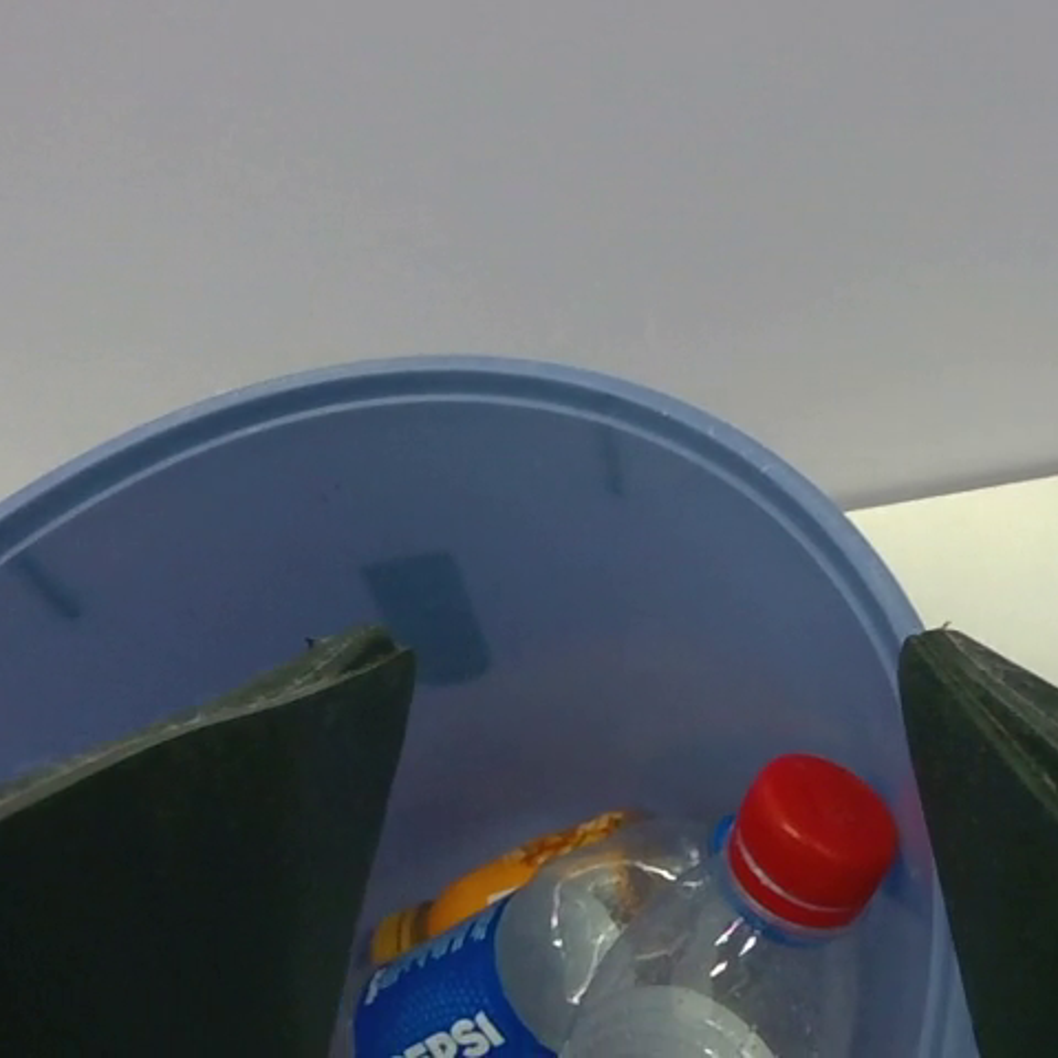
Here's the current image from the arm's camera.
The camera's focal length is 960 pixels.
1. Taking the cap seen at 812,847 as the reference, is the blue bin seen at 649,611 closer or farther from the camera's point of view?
farther
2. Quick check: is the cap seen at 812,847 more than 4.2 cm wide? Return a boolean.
false
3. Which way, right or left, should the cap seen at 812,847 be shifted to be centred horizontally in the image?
left
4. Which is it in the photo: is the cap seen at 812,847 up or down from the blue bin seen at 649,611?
down
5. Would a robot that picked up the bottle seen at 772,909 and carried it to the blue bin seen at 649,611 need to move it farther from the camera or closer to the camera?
farther
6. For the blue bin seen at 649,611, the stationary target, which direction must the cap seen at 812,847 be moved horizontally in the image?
left
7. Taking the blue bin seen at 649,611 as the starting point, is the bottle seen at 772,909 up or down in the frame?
down
